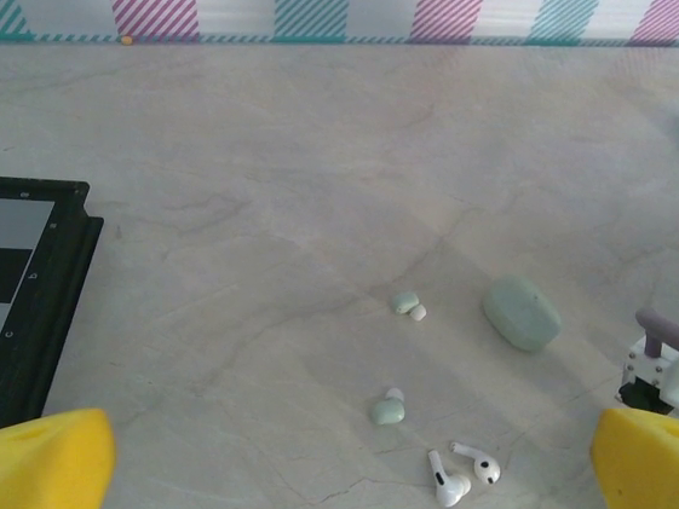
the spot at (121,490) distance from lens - 269 millimeters.
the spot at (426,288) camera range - 376 millimeters.
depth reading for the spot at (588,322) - 376 millimeters.
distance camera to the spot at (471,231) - 417 millimeters.
